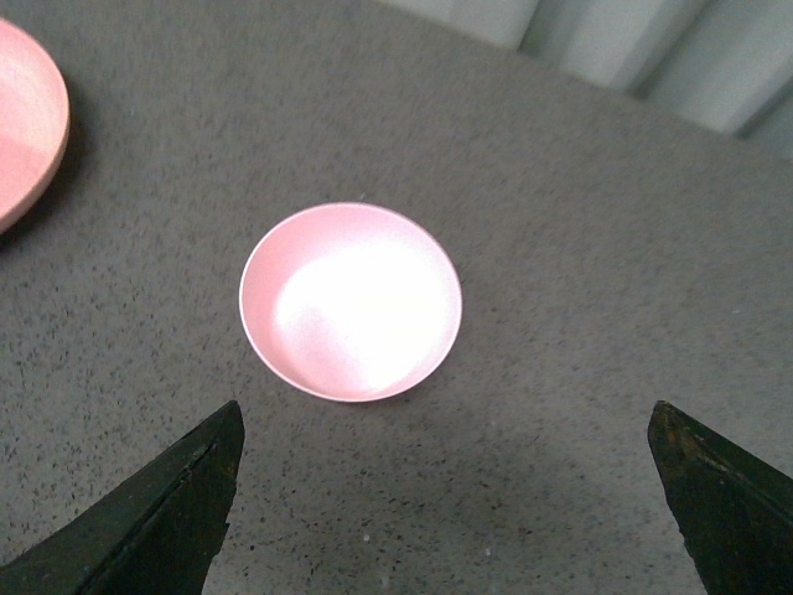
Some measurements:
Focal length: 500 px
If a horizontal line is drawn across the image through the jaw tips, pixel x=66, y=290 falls above it.
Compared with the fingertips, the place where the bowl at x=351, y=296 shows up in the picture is higher.
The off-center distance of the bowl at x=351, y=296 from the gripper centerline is 38 mm left.
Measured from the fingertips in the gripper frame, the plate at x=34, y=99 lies 255 mm left, 23 mm up and 279 mm forward.
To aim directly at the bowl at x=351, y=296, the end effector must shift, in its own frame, down.
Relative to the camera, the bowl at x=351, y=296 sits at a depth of 317 mm.
